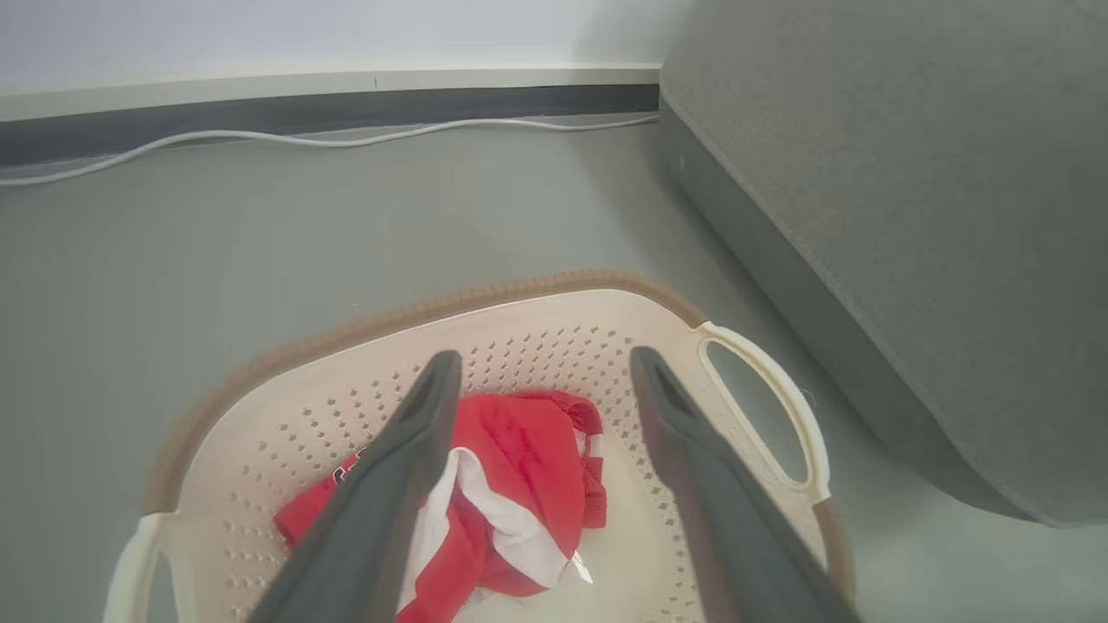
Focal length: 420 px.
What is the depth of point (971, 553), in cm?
42.0
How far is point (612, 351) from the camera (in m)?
0.321
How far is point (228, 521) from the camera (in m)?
0.201
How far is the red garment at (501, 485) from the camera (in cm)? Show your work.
Actual size ≈ 13.1 cm
Endpoints: (501, 396), (501, 592)
Size in the image = 592 − 396 = 196 px
Distance = focal length × actual size / size in the image = 420 × 13.1 / 196 = 28.1 cm
